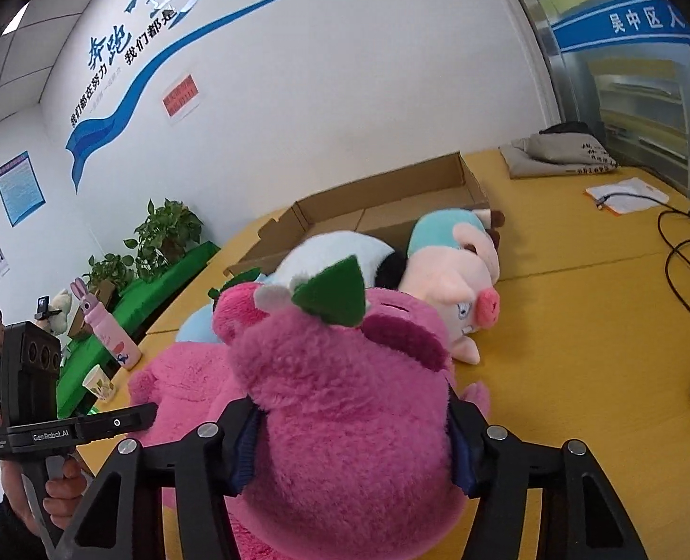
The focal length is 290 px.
Which is the more faraway one, the surface at [311, 476] or the surface at [200, 179]?
=> the surface at [200, 179]
What's the distance to the surface at [184, 187] from the camera position? Roughly is fine.
=> 52 inches
How far away does the surface at [105, 333] sit from the point where this was shot? Roughly is fine.
=> 20 inches
